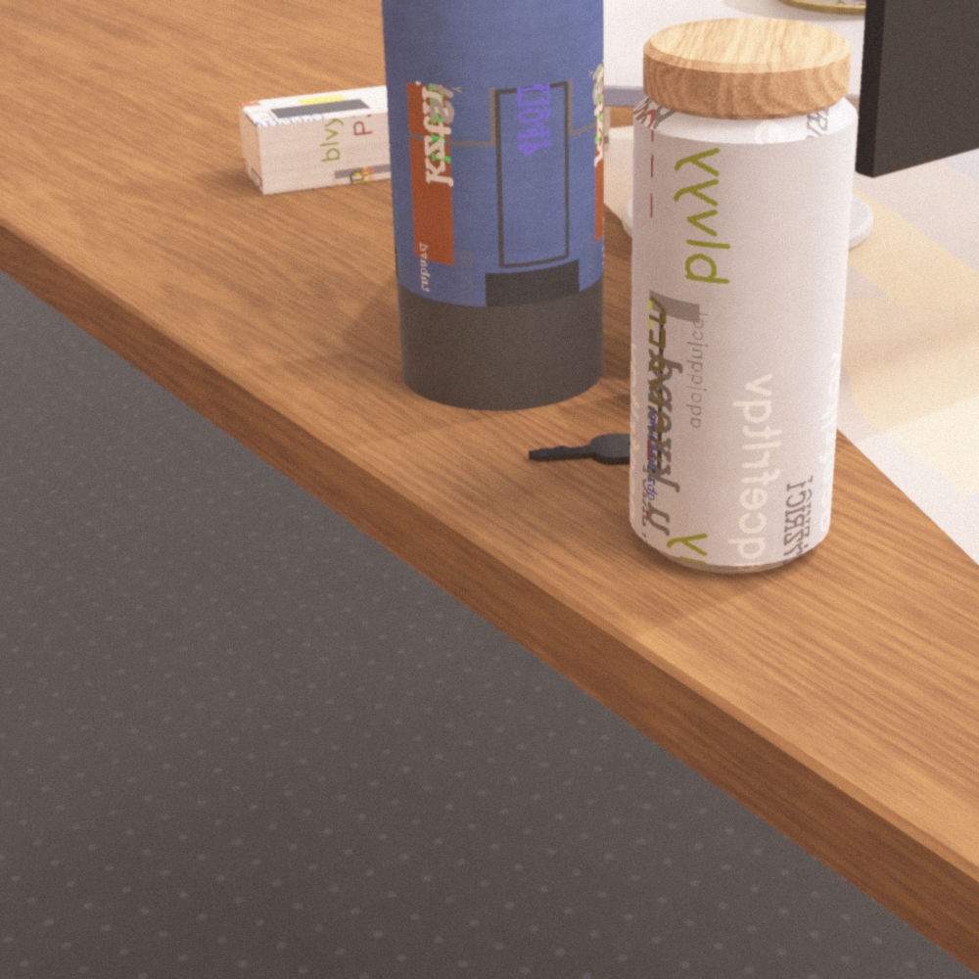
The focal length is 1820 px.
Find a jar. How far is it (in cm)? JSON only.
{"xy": [738, 289], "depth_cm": 49.5}
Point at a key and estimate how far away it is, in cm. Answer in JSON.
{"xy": [597, 450], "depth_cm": 61.2}
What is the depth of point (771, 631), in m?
0.513
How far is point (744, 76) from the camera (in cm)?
47.1
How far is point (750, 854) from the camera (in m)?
1.379
